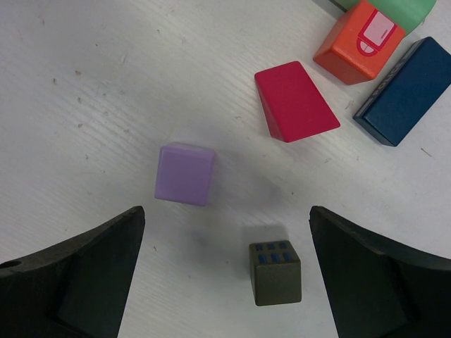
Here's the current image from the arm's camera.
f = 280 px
If the robot clears objects from right to left in the image, which does it pick first, the purple cube at (184,174) or the dark cube at (275,273)?
Answer: the dark cube
Making a two-panel strip of the purple cube at (184,174) and the dark cube at (275,273) arranged as they are in the photo, which panel goes on the left, the purple cube at (184,174) or the dark cube at (275,273)?
Answer: the purple cube
With y measured upward from the image's bottom edge, which of the dark cube at (275,273) or the purple cube at (184,174) comes first when sorting by y descending?
Answer: the purple cube
